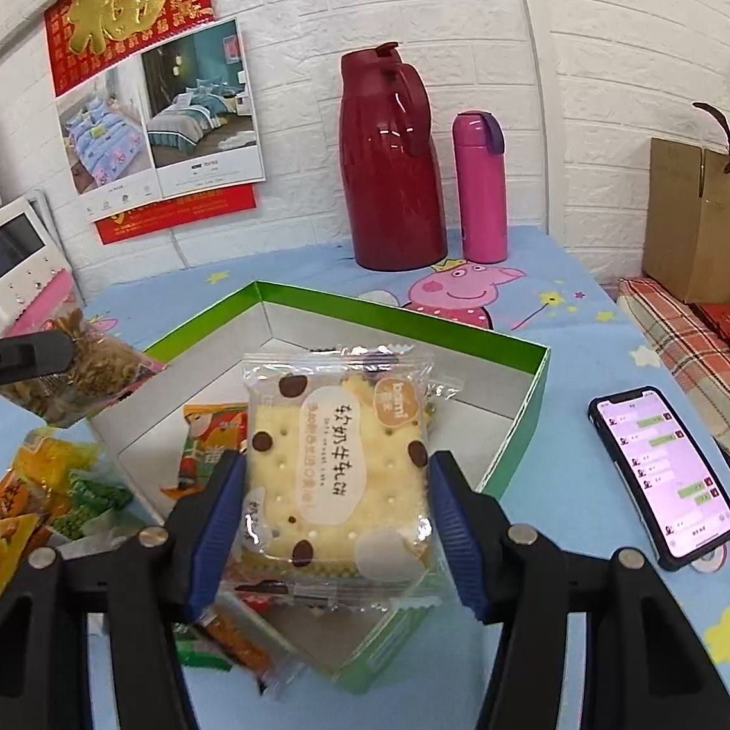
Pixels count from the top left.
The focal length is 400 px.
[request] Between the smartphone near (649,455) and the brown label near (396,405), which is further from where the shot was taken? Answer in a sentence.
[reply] Of the two, the brown label near (396,405) and the smartphone near (649,455), the farther is the smartphone.
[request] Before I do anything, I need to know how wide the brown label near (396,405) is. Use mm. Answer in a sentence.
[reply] The real width of the brown label near (396,405) is roughly 14 millimetres.
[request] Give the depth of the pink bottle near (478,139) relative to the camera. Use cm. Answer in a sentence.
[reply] The range from the camera to the pink bottle near (478,139) is 38.8 centimetres.
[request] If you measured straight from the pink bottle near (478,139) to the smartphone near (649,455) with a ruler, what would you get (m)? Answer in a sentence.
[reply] The 3D distance between the pink bottle near (478,139) and the smartphone near (649,455) comes to 0.377 metres.
